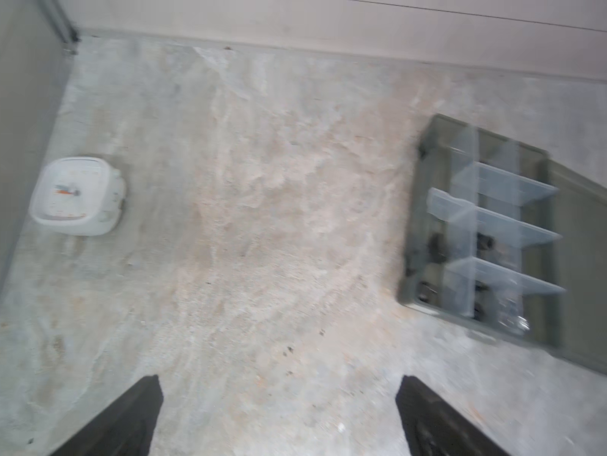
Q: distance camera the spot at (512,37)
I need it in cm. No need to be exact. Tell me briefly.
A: Along the camera's viewing axis, the spot at (512,37) is 57 cm out.
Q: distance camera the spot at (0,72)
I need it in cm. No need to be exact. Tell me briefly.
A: Along the camera's viewing axis, the spot at (0,72) is 33 cm out.
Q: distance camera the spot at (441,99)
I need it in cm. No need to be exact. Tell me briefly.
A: Along the camera's viewing axis, the spot at (441,99) is 54 cm out.
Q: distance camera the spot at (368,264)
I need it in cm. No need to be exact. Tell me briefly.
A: Along the camera's viewing axis, the spot at (368,264) is 38 cm out.
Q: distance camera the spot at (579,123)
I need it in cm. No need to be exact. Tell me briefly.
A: Along the camera's viewing axis, the spot at (579,123) is 59 cm out.
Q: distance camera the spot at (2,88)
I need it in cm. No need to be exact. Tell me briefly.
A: Along the camera's viewing axis, the spot at (2,88) is 33 cm out.
